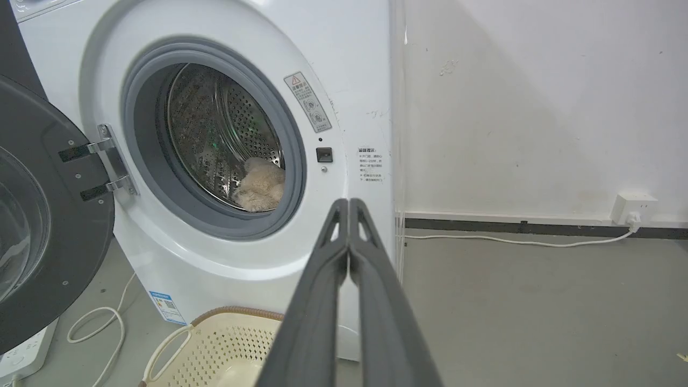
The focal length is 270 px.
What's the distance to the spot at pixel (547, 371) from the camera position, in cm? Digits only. 51.4
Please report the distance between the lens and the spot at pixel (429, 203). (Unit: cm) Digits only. 92.9
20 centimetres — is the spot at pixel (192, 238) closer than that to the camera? No.
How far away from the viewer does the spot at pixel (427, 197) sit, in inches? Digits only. 36.2
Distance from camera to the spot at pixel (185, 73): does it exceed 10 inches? Yes.
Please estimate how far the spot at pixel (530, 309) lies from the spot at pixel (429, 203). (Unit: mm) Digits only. 416
